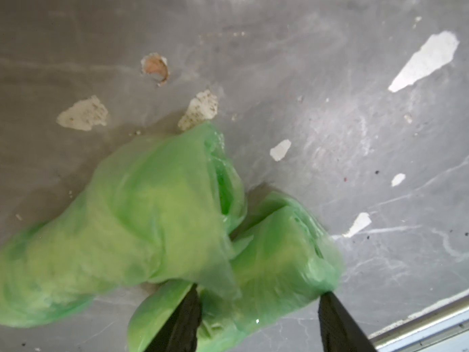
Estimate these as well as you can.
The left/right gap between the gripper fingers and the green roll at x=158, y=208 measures 3.0 cm left.
